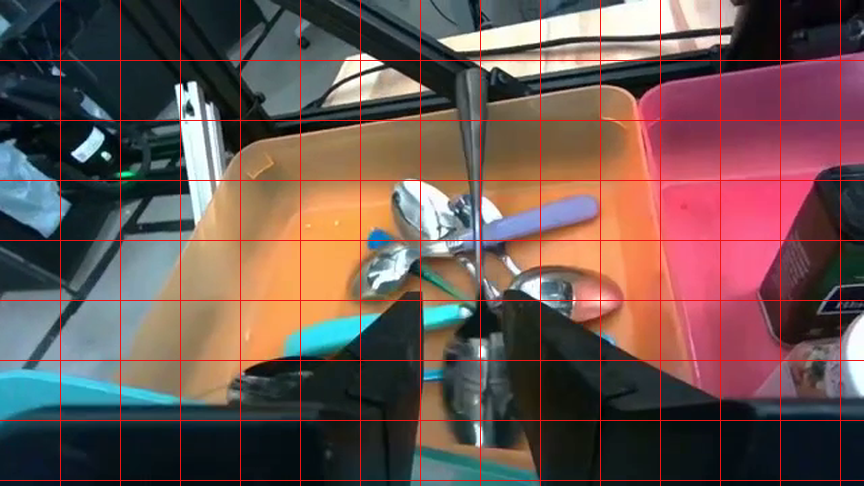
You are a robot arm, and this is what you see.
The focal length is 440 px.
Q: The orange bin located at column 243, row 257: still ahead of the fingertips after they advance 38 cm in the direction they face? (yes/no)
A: no
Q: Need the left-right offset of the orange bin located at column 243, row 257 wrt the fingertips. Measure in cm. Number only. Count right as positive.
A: -14
